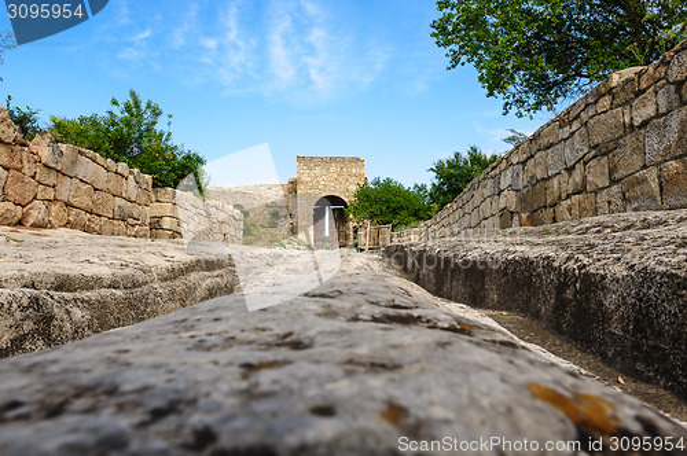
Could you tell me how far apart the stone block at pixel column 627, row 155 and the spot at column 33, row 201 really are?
Looks like 7.06 metres.

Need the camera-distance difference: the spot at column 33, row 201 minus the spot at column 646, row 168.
Around 1.31 metres deeper.

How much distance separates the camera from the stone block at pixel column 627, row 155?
4.91 metres, roughly.

